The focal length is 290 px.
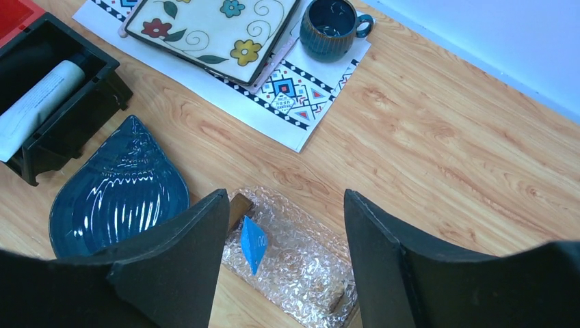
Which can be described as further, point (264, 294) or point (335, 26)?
point (335, 26)

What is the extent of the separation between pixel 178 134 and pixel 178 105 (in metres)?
0.046

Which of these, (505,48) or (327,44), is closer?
(327,44)

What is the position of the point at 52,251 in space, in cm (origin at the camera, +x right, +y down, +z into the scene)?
(-29.2, 11.1, 36.2)

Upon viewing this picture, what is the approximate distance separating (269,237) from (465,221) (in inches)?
10.99

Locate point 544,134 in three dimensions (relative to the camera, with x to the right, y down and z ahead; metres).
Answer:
(0.411, -0.044, 0.464)

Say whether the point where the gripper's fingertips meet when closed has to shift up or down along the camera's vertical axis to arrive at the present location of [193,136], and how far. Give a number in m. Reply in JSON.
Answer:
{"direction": "up", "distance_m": 0.055}

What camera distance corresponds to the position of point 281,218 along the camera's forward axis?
394 mm

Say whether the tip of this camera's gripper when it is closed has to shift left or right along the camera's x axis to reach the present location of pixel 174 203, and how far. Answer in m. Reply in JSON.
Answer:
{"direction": "left", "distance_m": 0.135}

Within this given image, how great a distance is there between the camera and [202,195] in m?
0.397

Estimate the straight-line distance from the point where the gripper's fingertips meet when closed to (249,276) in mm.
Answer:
259

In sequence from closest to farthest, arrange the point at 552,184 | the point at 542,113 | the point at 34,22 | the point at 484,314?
the point at 484,314, the point at 34,22, the point at 552,184, the point at 542,113

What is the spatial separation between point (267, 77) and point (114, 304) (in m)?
0.424

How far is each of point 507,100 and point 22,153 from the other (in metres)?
0.684

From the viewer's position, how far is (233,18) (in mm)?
464

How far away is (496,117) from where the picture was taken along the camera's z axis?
0.467m

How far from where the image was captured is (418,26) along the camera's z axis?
0.516m

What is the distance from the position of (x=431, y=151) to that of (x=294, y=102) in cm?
21.9

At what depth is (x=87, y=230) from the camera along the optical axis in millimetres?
351

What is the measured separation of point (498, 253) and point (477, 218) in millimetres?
53

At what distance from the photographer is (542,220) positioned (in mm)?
423

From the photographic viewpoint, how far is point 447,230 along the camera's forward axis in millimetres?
409

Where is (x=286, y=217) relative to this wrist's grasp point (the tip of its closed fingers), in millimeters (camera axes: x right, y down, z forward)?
(6, 56, 246)

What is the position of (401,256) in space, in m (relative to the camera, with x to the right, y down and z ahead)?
(0.029, 0.024, 0.073)

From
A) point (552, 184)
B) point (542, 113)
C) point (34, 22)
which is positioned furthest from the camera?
point (542, 113)

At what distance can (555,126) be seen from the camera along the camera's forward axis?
470 millimetres
